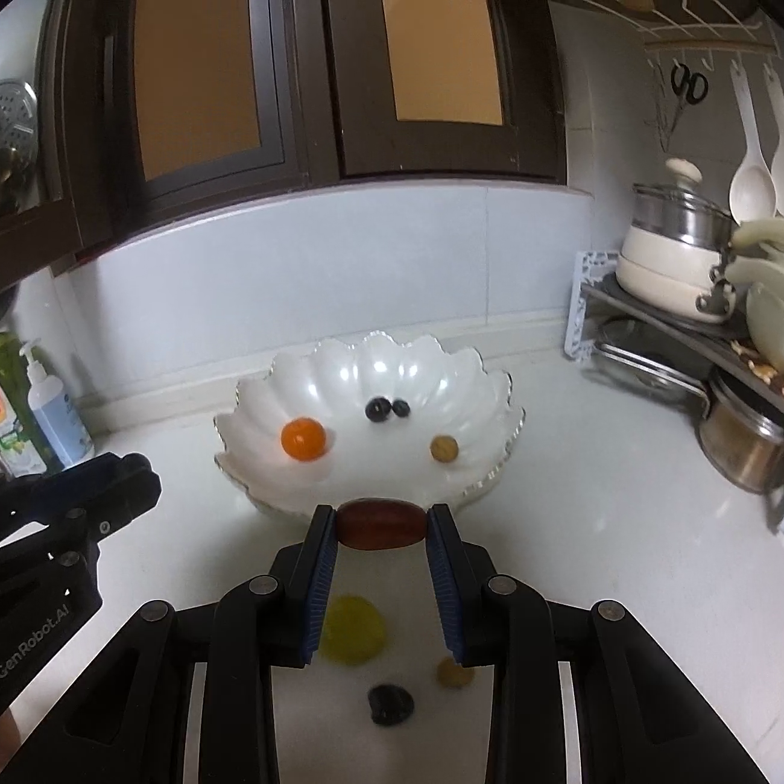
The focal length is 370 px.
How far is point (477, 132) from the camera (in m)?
0.40
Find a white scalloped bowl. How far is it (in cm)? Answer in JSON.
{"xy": [454, 398], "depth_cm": 38.7}
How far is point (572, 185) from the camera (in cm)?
44.0
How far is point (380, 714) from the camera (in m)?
0.16
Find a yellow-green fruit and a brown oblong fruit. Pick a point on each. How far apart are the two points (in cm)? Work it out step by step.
Yellow-green fruit: at (353, 627), depth ≈ 18.8 cm
Brown oblong fruit: at (367, 523), depth ≈ 11.4 cm
Offset in the image plane ≈ 8.9 cm
Depth offset = 18.8 - 11.4 = 7.4 cm
Distance = √(offset in the image plane² + depth offset²) = √(8.9² + 7.4²) = 11.6 cm
